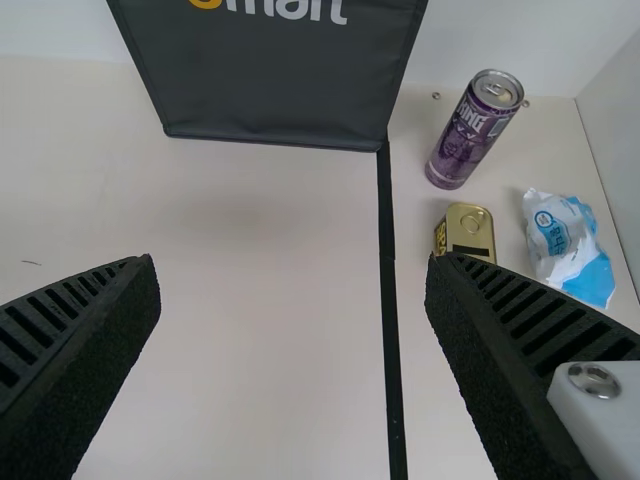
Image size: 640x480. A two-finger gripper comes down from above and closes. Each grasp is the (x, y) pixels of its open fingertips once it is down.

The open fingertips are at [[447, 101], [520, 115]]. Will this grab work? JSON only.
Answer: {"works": true}

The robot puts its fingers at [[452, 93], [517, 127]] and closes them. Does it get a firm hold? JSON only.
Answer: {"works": true}

